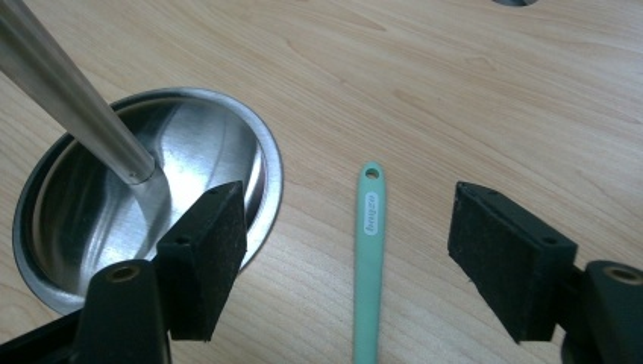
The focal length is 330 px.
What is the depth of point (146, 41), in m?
0.251
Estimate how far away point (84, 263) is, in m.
0.169
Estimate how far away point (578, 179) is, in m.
0.186
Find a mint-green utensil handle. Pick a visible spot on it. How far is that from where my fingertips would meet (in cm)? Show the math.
Where the fingertips would meet: pixel (347, 200), depth ≈ 11.2 cm
Mint-green utensil handle: pixel (369, 257), depth ≈ 16.2 cm
Forward = object depth - fingertip depth = 16.2 - 11.2 = 5.0 cm
Right of the fingertips ≈ 1.5 cm
Down from the fingertips ≈ 3.1 cm
Total distance = √(forward² + right² + down²) = √(5.0² + 1.5² + 3.1²) = 6.1 cm
